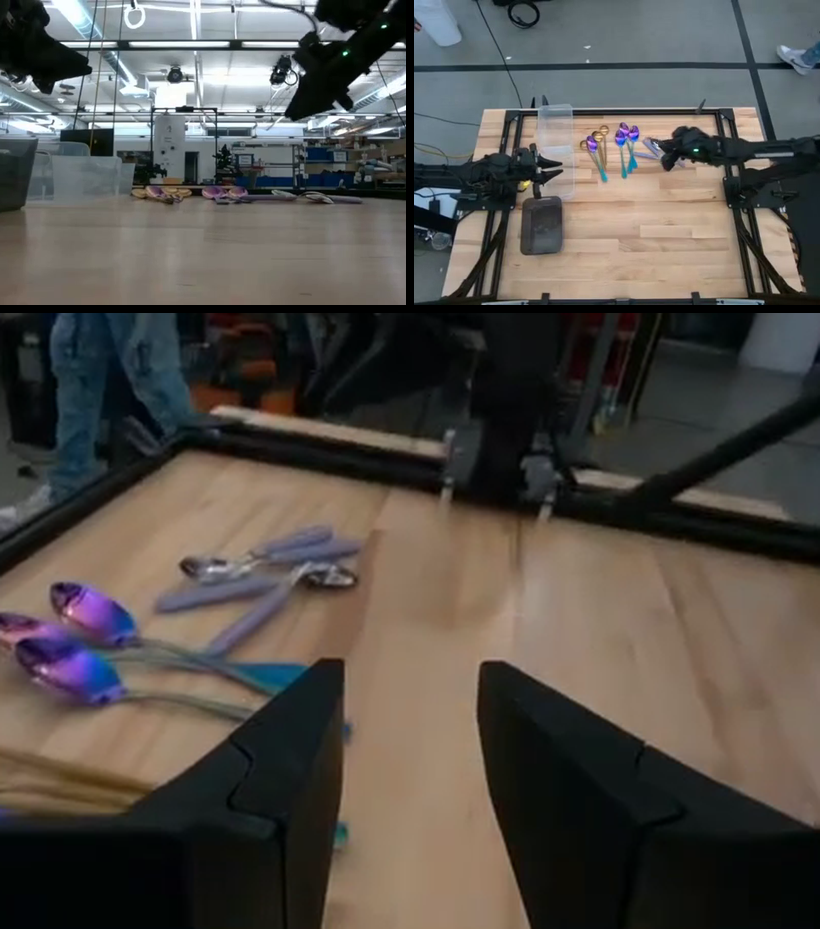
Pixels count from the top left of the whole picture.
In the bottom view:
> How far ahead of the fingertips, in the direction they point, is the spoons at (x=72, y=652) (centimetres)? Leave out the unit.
25.9
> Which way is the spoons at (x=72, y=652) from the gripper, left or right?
left
